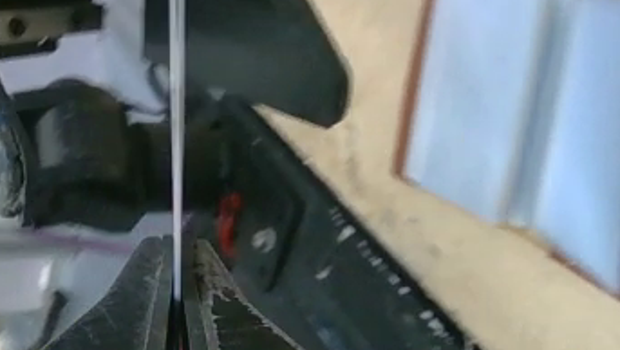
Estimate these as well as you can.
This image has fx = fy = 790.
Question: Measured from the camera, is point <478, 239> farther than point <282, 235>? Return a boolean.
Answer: false

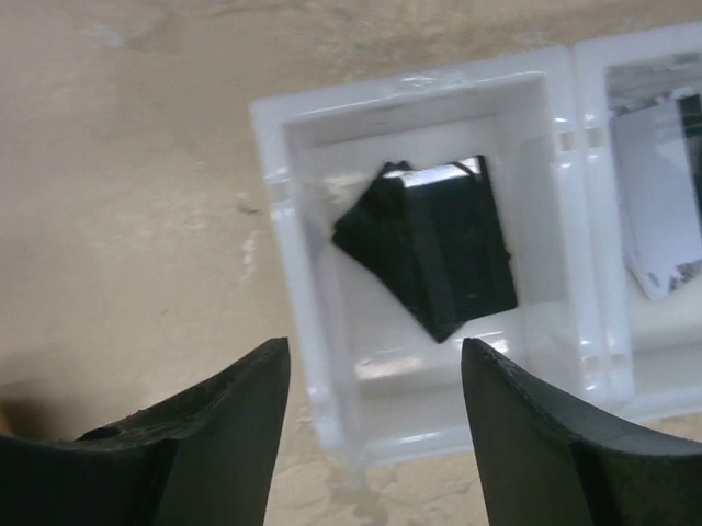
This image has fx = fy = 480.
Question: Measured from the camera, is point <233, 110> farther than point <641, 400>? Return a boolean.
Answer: true

